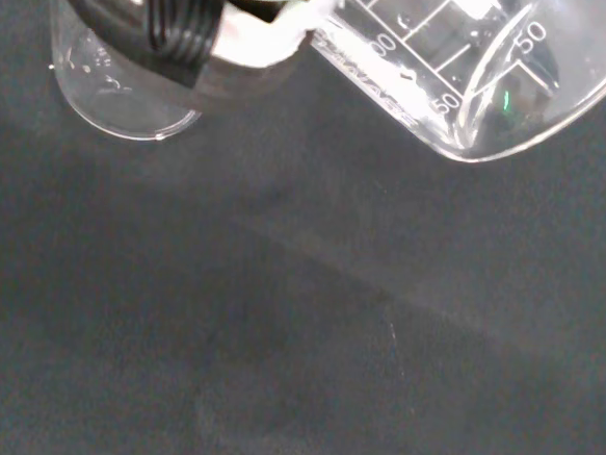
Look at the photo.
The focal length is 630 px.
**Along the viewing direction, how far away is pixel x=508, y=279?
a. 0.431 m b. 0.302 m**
b

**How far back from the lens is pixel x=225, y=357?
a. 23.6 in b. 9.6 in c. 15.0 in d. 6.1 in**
b

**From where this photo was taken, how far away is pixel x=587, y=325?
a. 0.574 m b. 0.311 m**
b

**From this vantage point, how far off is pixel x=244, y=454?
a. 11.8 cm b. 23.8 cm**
b

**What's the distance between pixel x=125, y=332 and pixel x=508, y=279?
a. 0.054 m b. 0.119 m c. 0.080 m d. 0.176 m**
d

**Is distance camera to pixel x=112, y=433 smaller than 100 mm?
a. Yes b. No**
b

